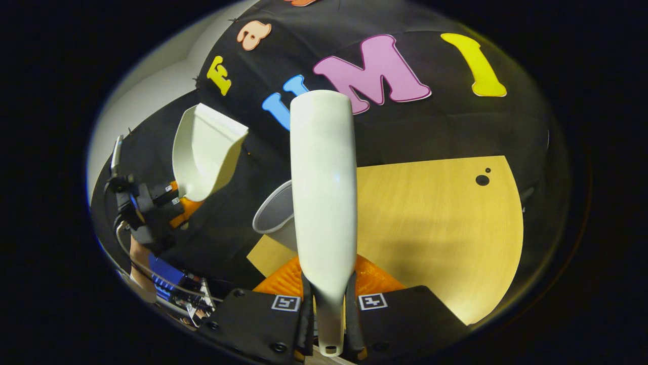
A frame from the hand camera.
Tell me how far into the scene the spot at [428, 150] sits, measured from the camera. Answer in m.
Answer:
0.58 meters.
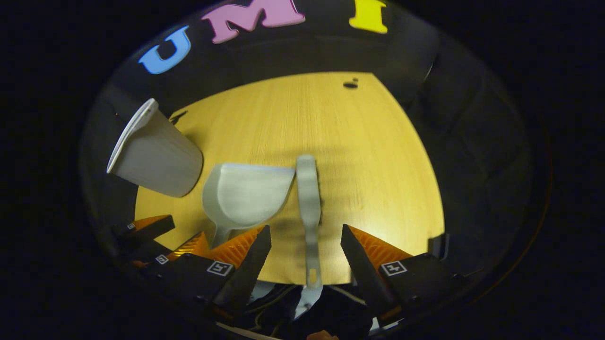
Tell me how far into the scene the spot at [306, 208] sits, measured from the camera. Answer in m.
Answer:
0.27 meters.
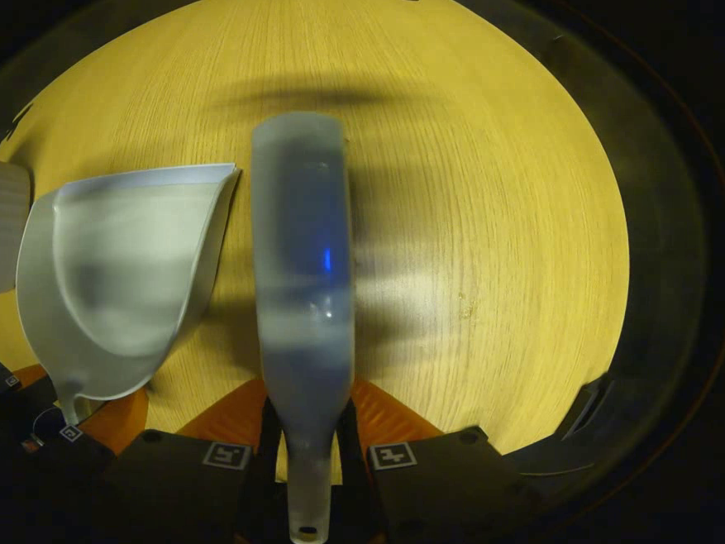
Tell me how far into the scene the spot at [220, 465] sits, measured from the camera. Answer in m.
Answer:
0.05 meters.
